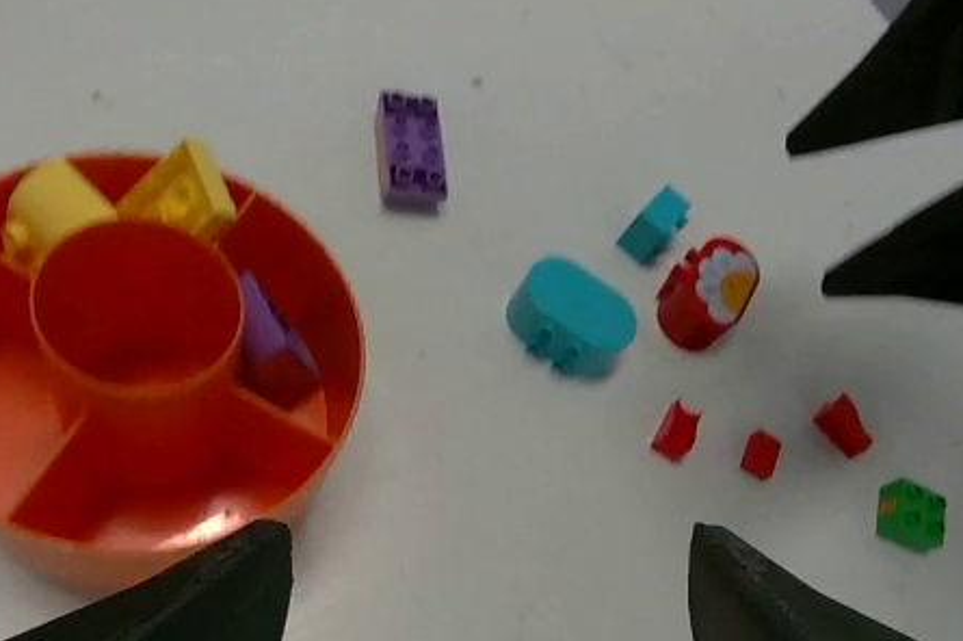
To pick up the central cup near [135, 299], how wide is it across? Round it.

6 centimetres.

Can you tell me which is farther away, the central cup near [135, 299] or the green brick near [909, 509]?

The green brick.

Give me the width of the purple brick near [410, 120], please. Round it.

3 centimetres.

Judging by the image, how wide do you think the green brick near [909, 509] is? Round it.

4 centimetres.

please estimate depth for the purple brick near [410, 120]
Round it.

45 centimetres.

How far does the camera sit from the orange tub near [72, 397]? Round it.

26 centimetres.

